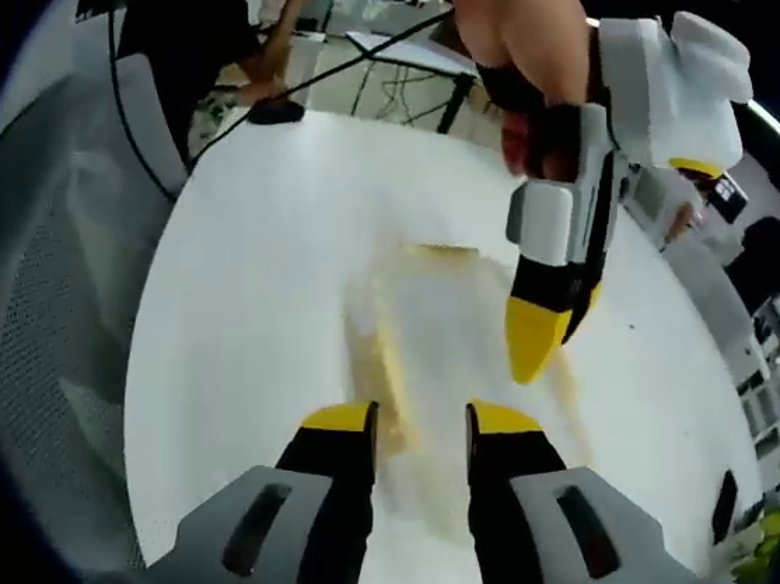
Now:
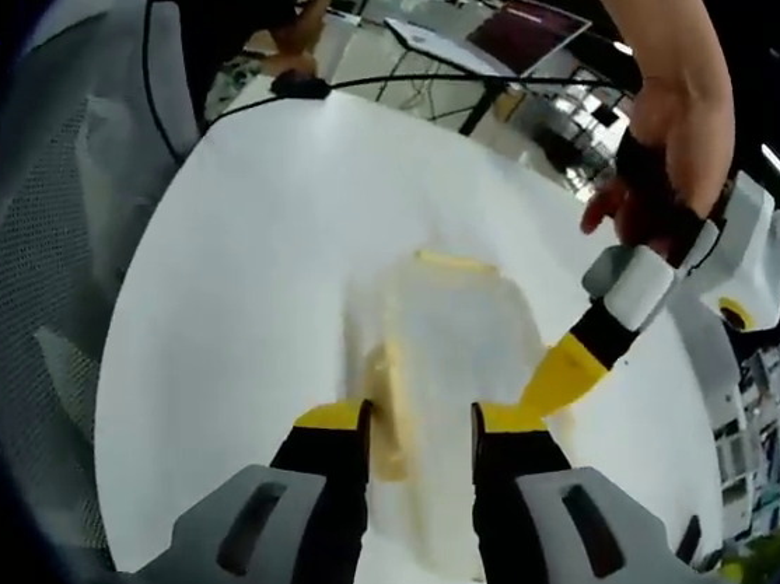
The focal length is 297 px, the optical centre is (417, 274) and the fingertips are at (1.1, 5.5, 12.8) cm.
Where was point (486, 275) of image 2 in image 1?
[468, 258]
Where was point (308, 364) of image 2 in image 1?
[313, 366]
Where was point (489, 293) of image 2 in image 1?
[471, 274]
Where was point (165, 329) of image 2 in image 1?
[178, 354]
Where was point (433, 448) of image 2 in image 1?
[435, 425]
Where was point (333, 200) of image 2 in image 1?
[319, 213]
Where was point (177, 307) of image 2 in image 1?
[186, 333]
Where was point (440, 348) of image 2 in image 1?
[432, 331]
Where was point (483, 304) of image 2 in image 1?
[466, 285]
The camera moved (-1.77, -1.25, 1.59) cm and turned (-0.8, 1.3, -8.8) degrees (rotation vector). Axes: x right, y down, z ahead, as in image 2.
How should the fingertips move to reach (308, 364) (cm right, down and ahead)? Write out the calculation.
Same point in image 1: (313, 366)
Lens distortion: too large to triangulate
Depth by eye ≈ 17.5 cm
Right of the camera ≈ -7.0 cm
Down from the camera ≈ 5.8 cm
Offset = (right, down, depth) − fingertips = (-7.0, 5.8, 17.5) − (1.1, 5.5, 12.8) = (-8.1, 0.3, 4.7) cm
Is that point where the fingertips would close? no
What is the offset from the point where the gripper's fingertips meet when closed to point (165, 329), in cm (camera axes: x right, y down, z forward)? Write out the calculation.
Same point in image 1: (178, 354)
Lens distortion: too large to triangulate
Depth by eye ≈ 13.5 cm
Right of the camera ≈ -15.9 cm
Down from the camera ≈ 3.5 cm
Offset = (right, down, depth) − fingertips = (-15.9, 3.5, 13.5) − (1.1, 5.5, 12.8) = (-17.0, -2.0, 0.7) cm
Is that point where the fingertips would close? no
